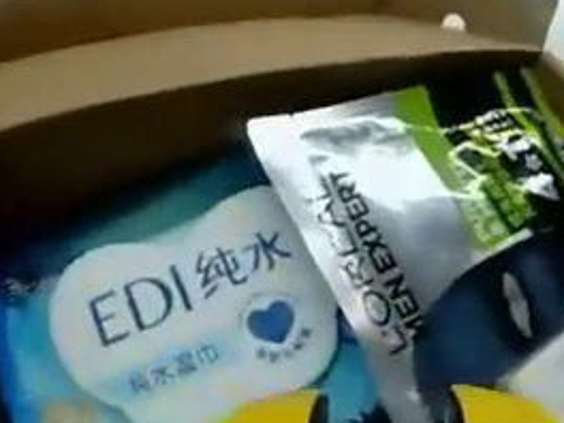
### Tell me the depth offset from the surface at (543, 398) to the surface at (558, 274). [cm] Number only.
4

### Please identify which of the surface at (498, 176) and the surface at (385, 312) is nearest the camera.
surface at (385, 312)

### How far apart are the surface at (385, 312) and the surface at (272, 257) in real space, point to point, in cm? Number only.
4

### In this picture, how far from the camera is the surface at (272, 257), in cm? Number only.
16

### How far is the surface at (268, 377) from where the picture was taken, in cm? Number only.
14

